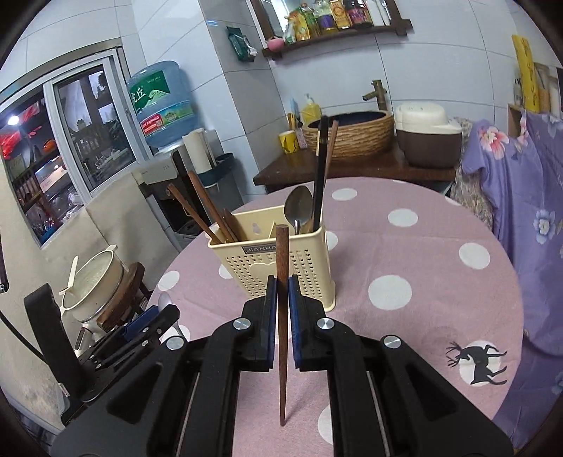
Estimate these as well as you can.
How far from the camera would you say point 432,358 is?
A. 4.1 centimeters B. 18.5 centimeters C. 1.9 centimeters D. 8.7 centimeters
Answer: B.
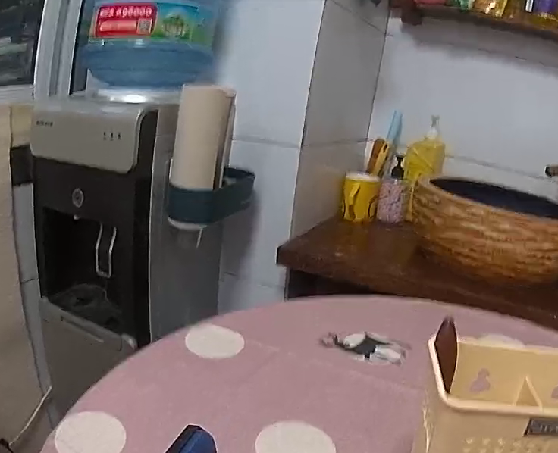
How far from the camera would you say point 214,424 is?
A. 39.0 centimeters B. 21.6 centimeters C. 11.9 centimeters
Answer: A.
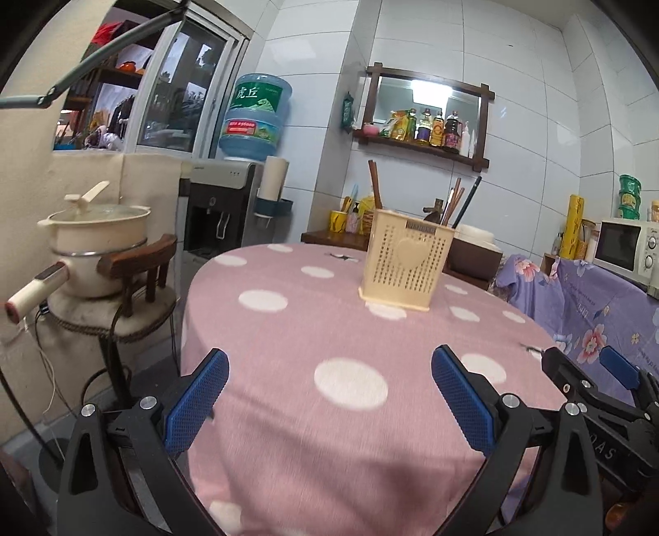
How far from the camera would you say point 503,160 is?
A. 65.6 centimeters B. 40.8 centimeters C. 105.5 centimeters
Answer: C.
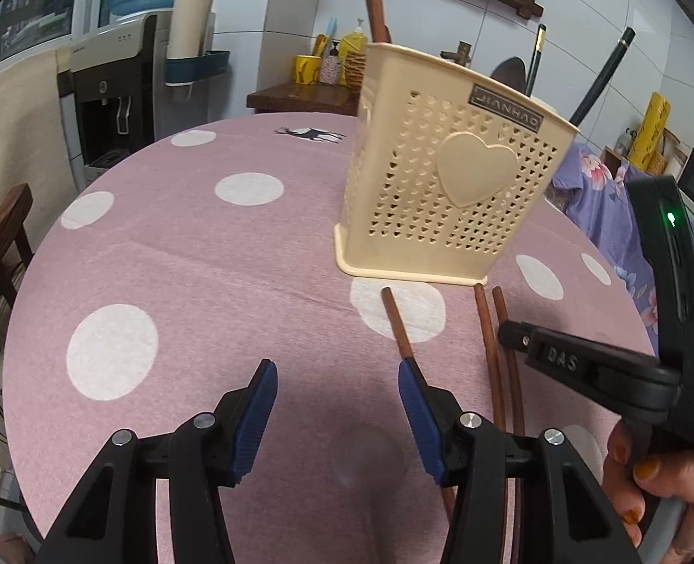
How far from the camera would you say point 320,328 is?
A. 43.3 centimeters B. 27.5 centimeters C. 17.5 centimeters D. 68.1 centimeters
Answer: C.
